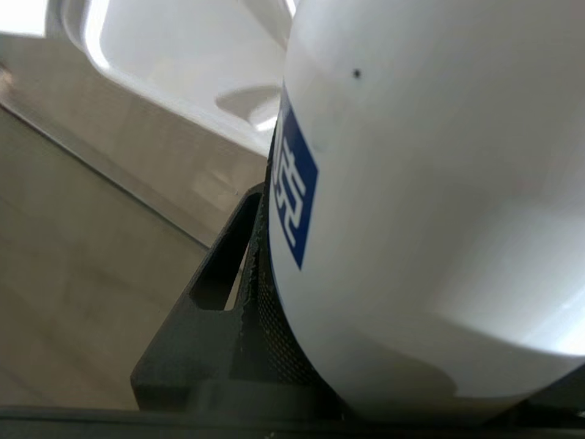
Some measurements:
[INFO] depth at pixel x=58, y=92 (millimetres): 677
[INFO] d_depth(pixel x=194, y=175, pixel x=202, y=44) (millimetres): 403
[INFO] further back: pixel x=263, y=32 or pixel x=166, y=182: pixel x=166, y=182
[INFO] est. distance pixel x=58, y=92 to pixel x=166, y=182 (millimetres): 228
